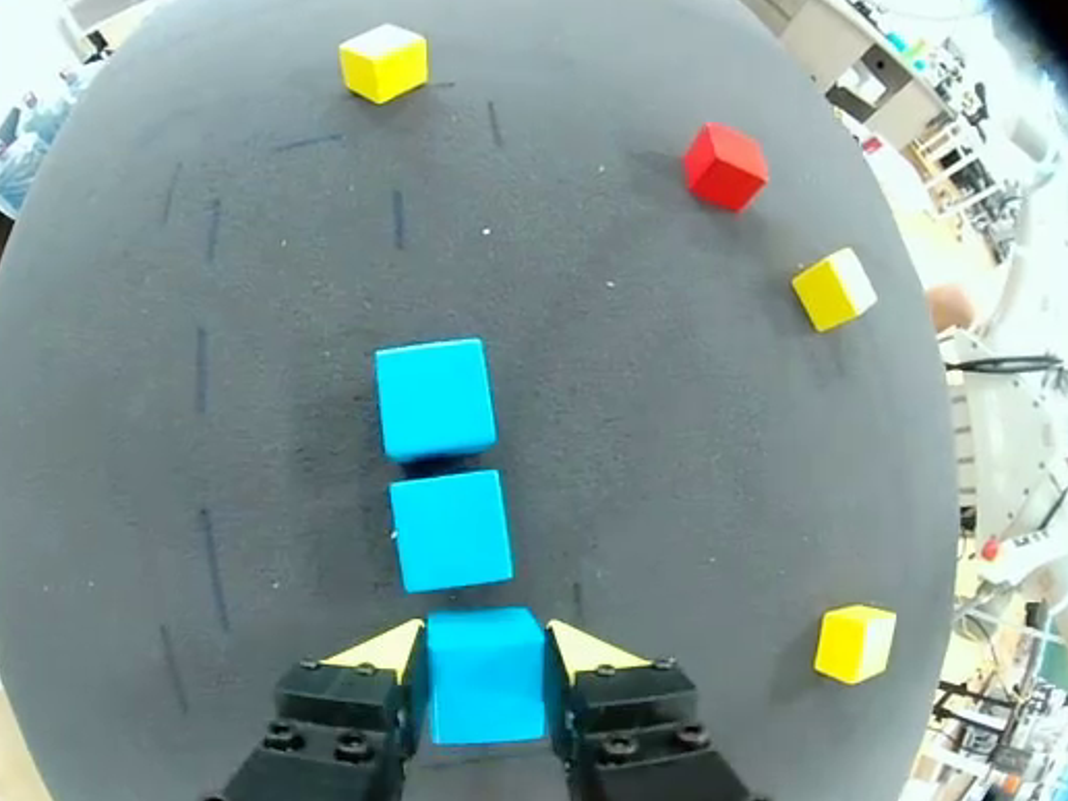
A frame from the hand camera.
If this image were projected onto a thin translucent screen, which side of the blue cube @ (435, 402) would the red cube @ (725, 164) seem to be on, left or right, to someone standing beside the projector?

right

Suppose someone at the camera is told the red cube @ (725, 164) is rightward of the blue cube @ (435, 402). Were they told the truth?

yes

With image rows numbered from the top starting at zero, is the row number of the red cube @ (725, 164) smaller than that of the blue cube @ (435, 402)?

yes

